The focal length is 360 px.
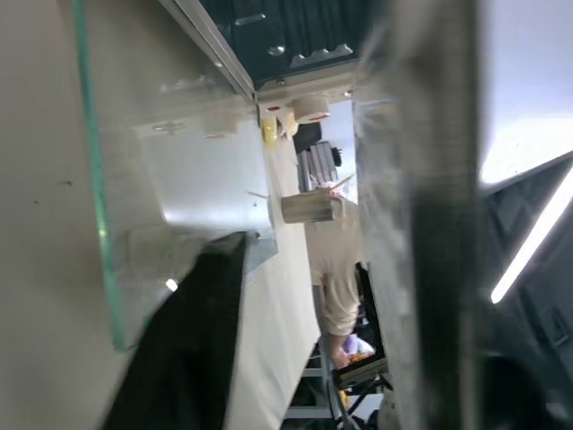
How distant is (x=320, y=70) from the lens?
375 mm

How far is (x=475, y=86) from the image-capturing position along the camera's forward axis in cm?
4.8

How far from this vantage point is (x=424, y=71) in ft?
0.169

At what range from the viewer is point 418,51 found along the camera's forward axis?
52 millimetres

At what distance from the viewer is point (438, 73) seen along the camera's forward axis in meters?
0.050

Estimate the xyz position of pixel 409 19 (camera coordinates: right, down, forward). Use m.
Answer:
(0.019, -0.030, 0.054)

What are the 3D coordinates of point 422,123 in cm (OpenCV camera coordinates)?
(2.1, -1.4, 5.4)

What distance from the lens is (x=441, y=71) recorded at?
5.0cm

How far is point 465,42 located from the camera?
0.154 ft

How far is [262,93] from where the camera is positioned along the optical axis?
394mm

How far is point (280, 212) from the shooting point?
0.560 meters

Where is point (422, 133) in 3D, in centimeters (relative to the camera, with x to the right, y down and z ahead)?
(2.1, -1.2, 5.4)
